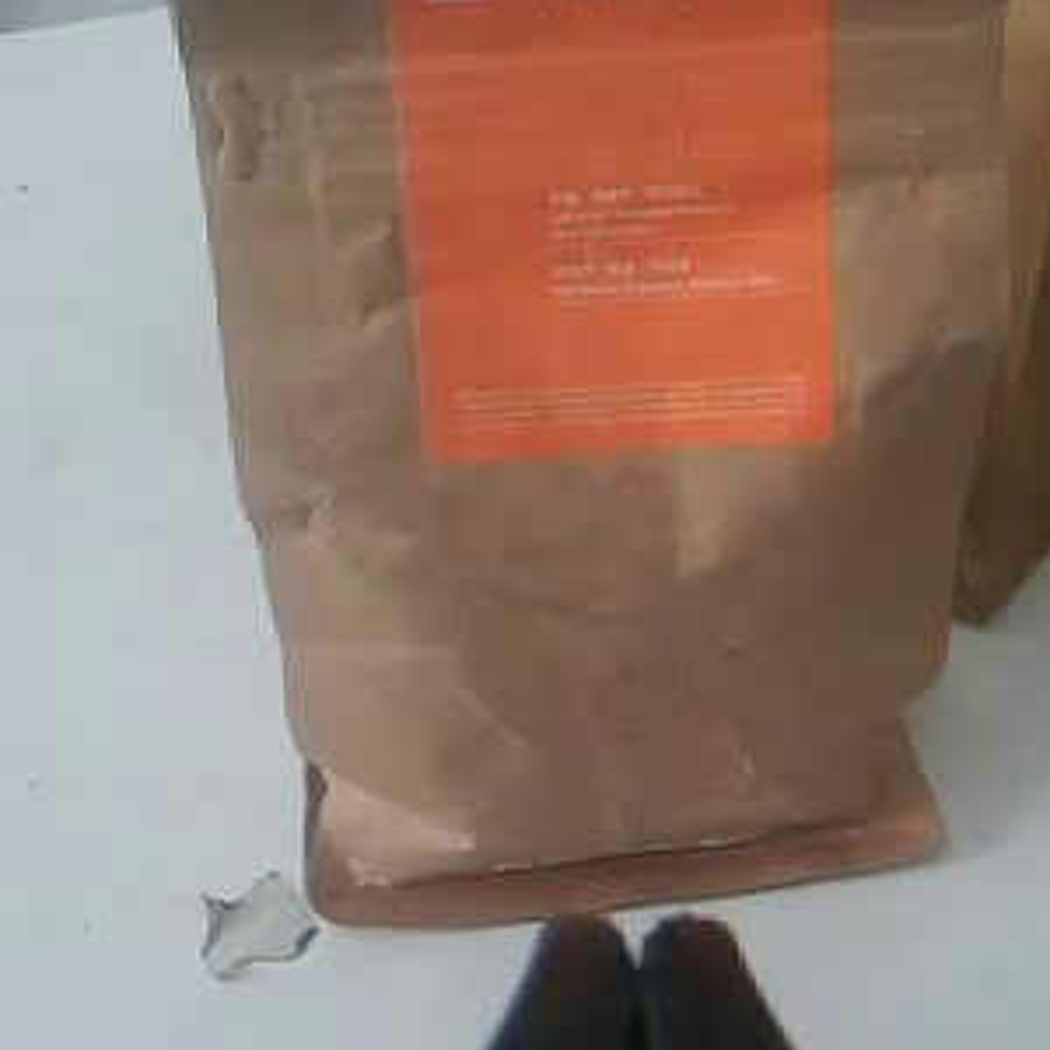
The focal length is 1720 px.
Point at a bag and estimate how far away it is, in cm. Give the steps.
Pixel: (603, 190)
Endpoints: (236, 437), (1001, 348)
Size in pixels = √((1001 − 236)² + (437 − 348)²) = 770 px
Real size ≈ 12.5 cm
Distance from the camera = focal length × real size / size in pixels = 1720 × 12.5 / 770 = 27.9 cm
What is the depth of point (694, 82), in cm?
26.2
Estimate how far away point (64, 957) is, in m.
0.319
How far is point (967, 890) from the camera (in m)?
0.332
